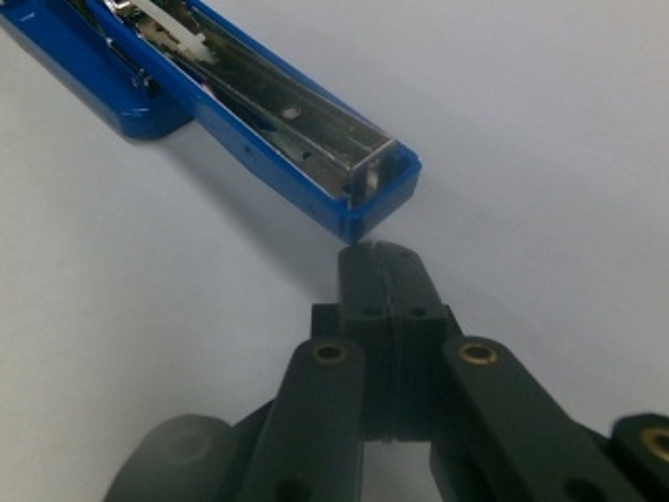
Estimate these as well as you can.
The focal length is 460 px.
Operator: Which is at less depth: the surface at [327, 312] or the surface at [126, 300]?
Robot: The surface at [327, 312].
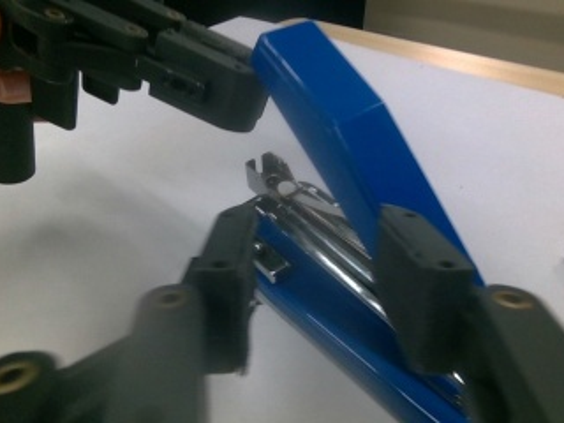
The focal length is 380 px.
Operator: Which is at less depth: the surface at [267, 307] or the surface at [311, 46]?
Robot: The surface at [311, 46].
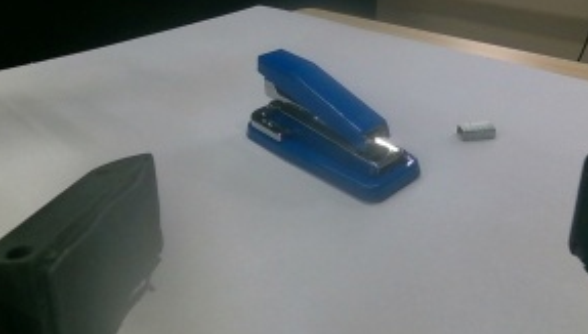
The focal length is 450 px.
Operator: Which is at less depth: the surface at [126, 29] or the surface at [517, 27]?
Robot: The surface at [126, 29].
